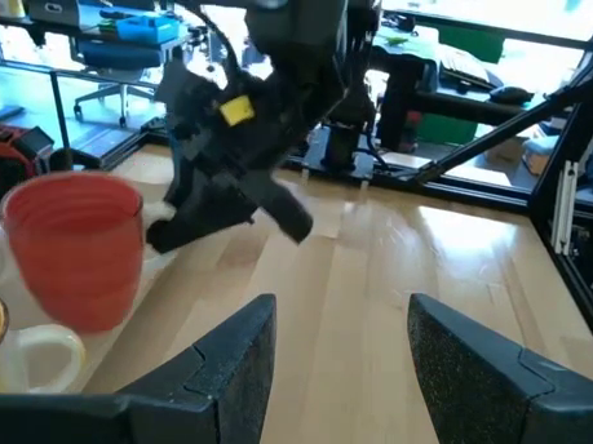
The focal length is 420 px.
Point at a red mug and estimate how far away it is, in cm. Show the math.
Pixel: (75, 214)
Endpoints: (35, 295), (120, 178)
Size in pixels = √((120 − 35)² + (295 − 178)²) = 145 px
Actual size ≈ 10.2 cm
Distance = focal length × actual size / size in pixels = 420 × 10.2 / 145 = 29.5 cm
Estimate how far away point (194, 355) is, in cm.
7.1
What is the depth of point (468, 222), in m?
0.702
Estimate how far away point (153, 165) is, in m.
0.719
